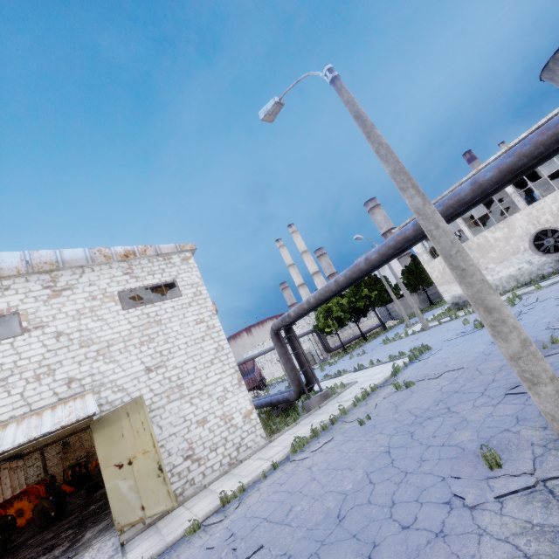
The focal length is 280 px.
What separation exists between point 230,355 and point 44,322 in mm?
8141

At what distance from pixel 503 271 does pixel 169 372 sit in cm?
2637

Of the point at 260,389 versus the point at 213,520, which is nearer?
the point at 213,520

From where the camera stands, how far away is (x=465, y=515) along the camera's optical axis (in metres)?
4.25

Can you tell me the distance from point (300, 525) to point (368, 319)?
5573cm

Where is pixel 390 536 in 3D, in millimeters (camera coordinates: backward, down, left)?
(-4535, 4174, -1807)

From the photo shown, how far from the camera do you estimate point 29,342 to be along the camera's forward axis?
437 inches

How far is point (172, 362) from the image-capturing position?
43.5ft

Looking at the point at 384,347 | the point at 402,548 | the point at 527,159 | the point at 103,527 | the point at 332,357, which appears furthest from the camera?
the point at 332,357

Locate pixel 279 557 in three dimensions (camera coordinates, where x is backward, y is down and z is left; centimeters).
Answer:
(-530, 527, 1)

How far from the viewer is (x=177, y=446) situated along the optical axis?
468 inches

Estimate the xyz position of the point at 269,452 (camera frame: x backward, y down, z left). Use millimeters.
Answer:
(-11758, 7294, 423)

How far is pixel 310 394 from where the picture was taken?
2053 cm

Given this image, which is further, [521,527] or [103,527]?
[103,527]

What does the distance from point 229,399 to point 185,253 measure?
8353 millimetres

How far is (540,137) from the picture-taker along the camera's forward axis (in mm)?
6348

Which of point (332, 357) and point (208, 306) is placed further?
point (332, 357)

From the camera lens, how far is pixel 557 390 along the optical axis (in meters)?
4.59

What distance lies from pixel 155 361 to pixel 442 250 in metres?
12.4

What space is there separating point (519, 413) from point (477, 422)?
864 mm

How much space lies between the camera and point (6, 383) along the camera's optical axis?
10.3 metres

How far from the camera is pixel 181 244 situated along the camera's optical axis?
52.5 feet

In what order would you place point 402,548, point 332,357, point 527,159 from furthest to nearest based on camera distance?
1. point 332,357
2. point 527,159
3. point 402,548
